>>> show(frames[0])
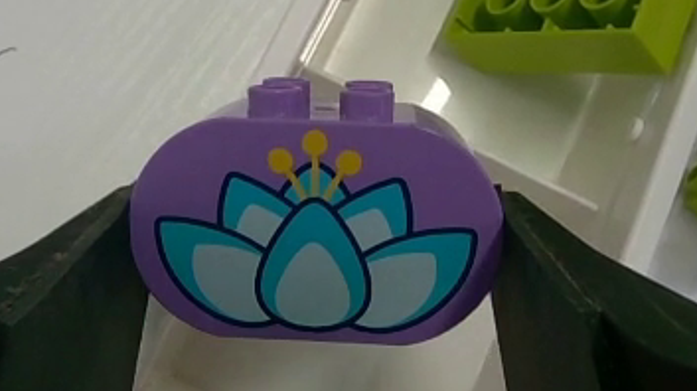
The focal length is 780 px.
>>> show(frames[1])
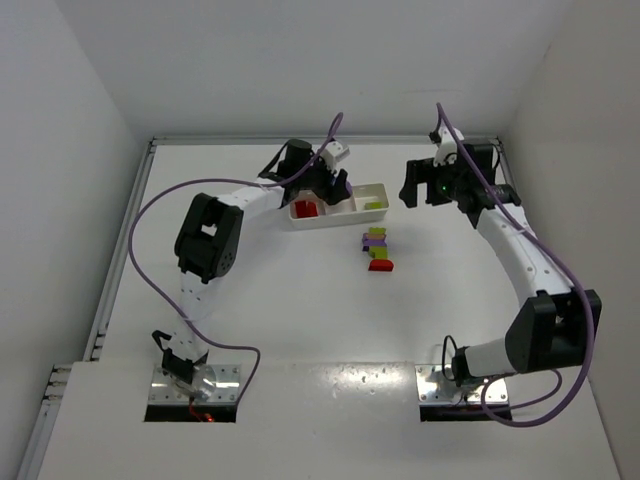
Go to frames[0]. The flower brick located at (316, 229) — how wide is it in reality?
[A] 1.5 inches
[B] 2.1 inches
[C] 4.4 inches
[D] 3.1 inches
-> A
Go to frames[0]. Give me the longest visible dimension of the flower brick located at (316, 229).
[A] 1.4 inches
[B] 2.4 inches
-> B
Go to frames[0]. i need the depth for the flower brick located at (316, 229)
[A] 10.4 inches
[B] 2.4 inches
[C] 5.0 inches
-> C
